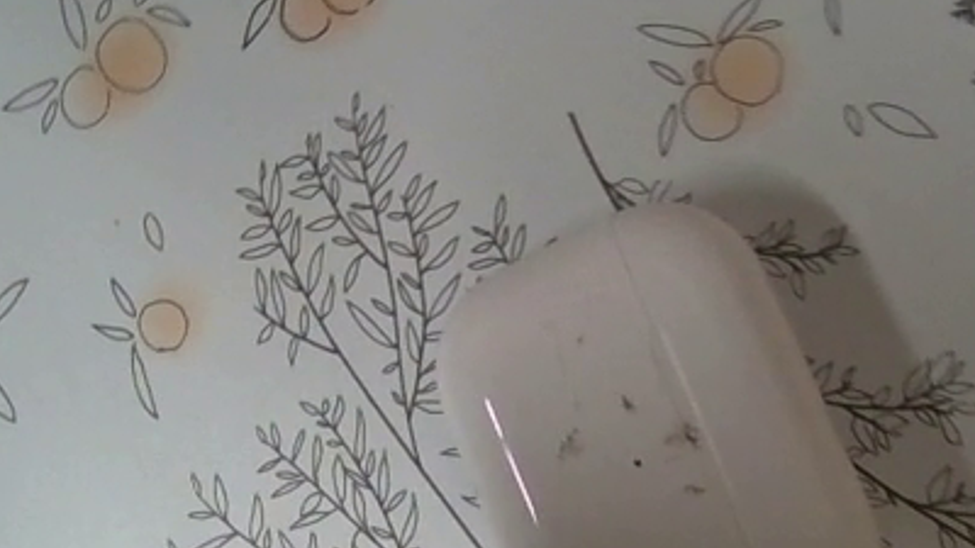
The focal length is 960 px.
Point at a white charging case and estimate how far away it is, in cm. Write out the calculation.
Pixel: (664, 454)
Edge pixels: (493, 531), (818, 392)
Size in the image = √((818 − 493)² + (531 − 392)²) = 353 px
True size ≈ 4.3 cm
Depth = focal length × true size / size in the image = 960 × 4.3 / 353 = 11.7 cm
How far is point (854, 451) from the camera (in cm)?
12.7
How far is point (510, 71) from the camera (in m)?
0.138
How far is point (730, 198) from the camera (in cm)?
13.2
